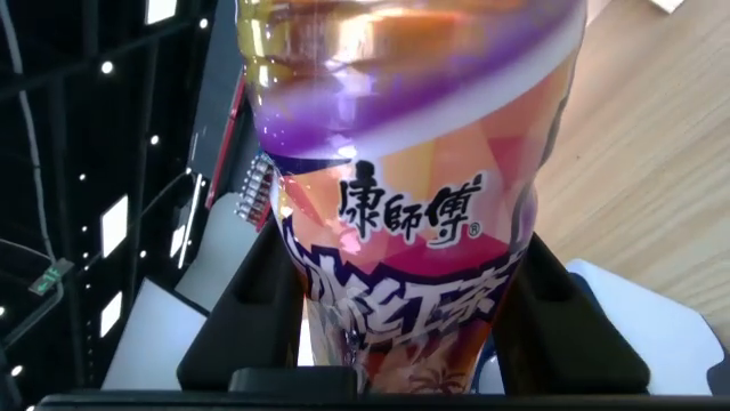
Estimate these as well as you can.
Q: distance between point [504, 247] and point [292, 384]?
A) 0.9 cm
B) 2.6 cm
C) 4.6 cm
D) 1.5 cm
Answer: C)
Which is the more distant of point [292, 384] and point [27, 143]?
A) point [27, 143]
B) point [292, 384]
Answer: A)
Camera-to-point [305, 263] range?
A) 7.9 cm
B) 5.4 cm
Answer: A)
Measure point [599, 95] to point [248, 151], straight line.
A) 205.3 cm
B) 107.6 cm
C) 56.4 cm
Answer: A)
